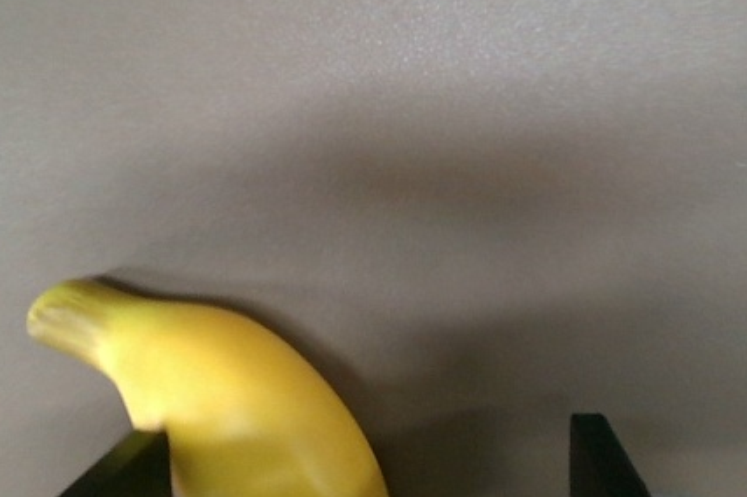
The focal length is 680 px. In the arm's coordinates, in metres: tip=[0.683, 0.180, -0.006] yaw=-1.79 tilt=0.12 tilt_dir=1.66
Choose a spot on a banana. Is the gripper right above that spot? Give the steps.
Banana: at (263, 440)
Spot straight below the gripper: (374, 432)
Error right in the image ≈ -0.022 m
Error up in the image ≈ 0.006 m
Image right, in the arm's axes = (cos(yaw), sin(yaw)) = (cos(-1.79), sin(-1.79)) = (-0.217, -0.976)
Image up, in the arm's axes = (-sin(yaw), cos(yaw)) = (0.976, -0.217)
Move = error right × image right + error up × image up = -0.022 × (-0.217, -0.976) + 0.006 × (0.976, -0.217) = (0.011, 0.020) m
Goal = tip + move = (0.683, 0.180) + (0.011, 0.020) = (0.694, 0.200) m
Distance to move = √(0.011² + 0.020²) = 0.023 m
Lined up (within 0.02 m)? 0.023 ≥ 0.02, so no
